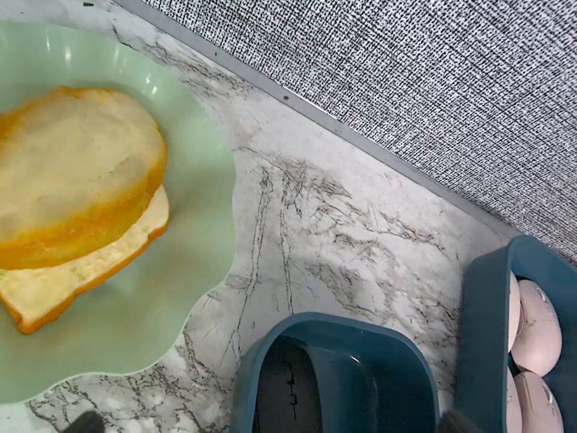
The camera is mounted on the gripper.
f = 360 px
If I drew a straight line from the surface at (80, 312) to the surface at (240, 132), how long would it be?
a. 8 in
b. 15 in

a

If I drew a straight line from the surface at (125, 421) to the surface at (352, 398), how long would it be?
a. 14 in
b. 7 in

b

If I drew a straight line from the surface at (130, 11) to the surface at (110, 285), how long would it be?
a. 33 in
b. 10 in
c. 19 in

b

Answer this for the image: the surface at (564, 38) closer to the camera than the surface at (80, 312)?
a. Yes
b. No

b

whats closer to the camera the surface at (125, 421) or the surface at (240, 132)
a. the surface at (240, 132)
b. the surface at (125, 421)

b

For this image, determine the depth of the surface at (352, 398).
a. 9 in
b. 13 in

b

